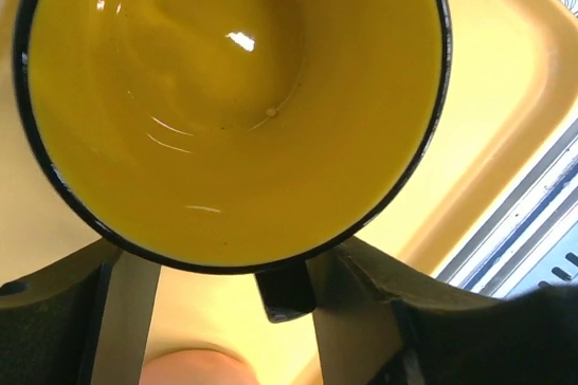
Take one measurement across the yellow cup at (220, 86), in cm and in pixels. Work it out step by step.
True size ≈ 8.5 cm
Edges: (15, 86), (446, 86)
Apparent size = 446 - 15 = 431 px
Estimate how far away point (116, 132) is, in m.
0.113
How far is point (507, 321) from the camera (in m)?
0.040
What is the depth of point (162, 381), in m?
0.193
